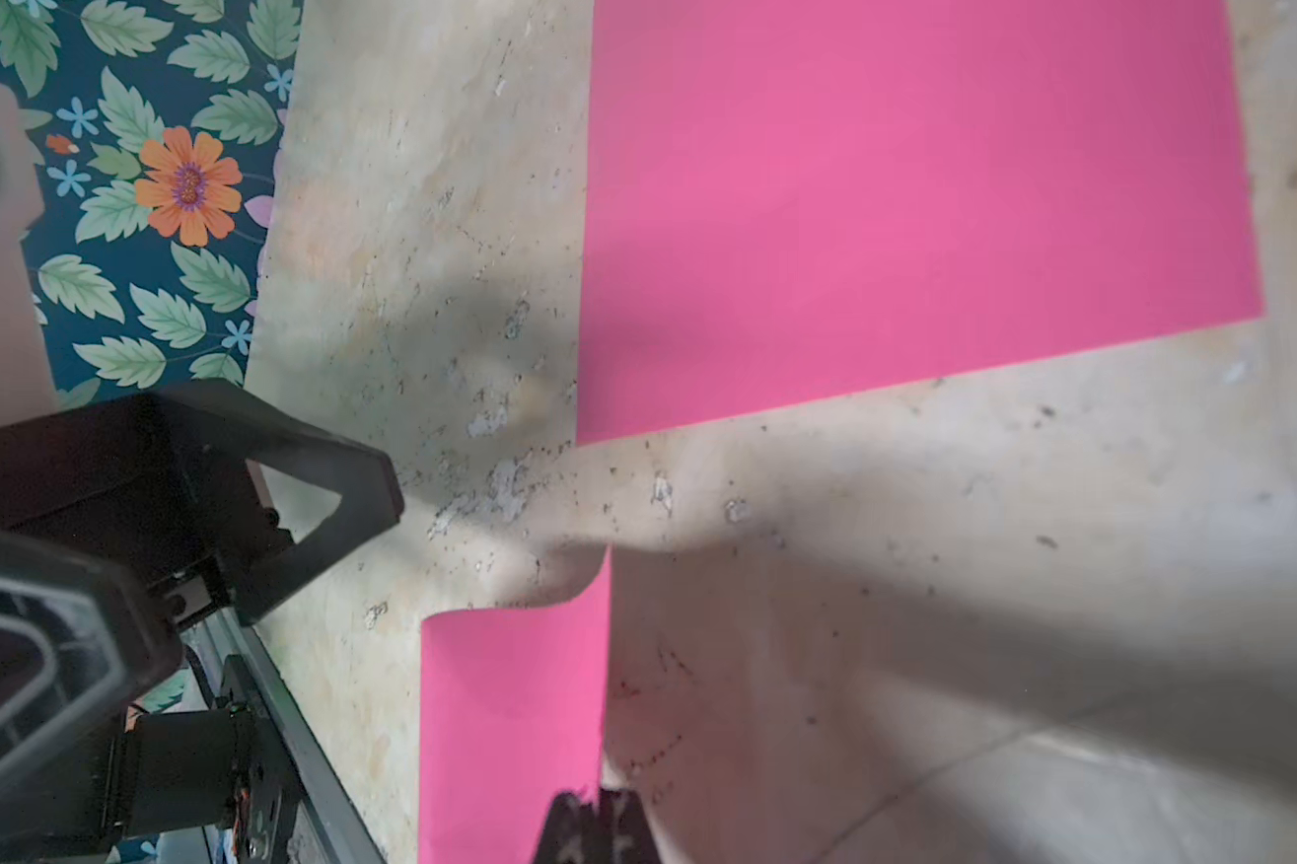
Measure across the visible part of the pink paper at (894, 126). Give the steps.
True span ≈ 14.3 cm
Opposite edges: (590, 163), (1234, 86)
Span in the image = √((1234 - 590)² + (163 - 86)²) = 649 px
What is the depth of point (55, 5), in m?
0.58
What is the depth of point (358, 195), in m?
0.41
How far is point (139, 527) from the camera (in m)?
0.17
